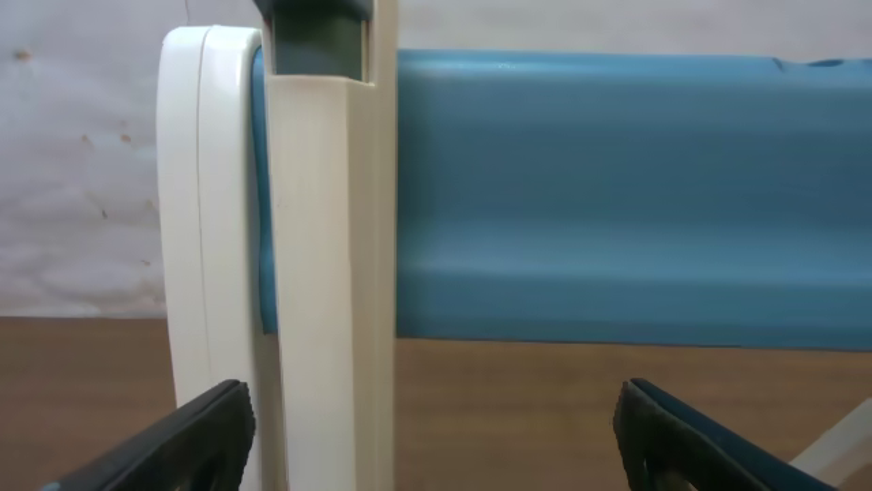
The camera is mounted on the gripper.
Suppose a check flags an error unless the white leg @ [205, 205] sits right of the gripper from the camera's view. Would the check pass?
no
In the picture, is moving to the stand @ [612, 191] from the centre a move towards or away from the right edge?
towards
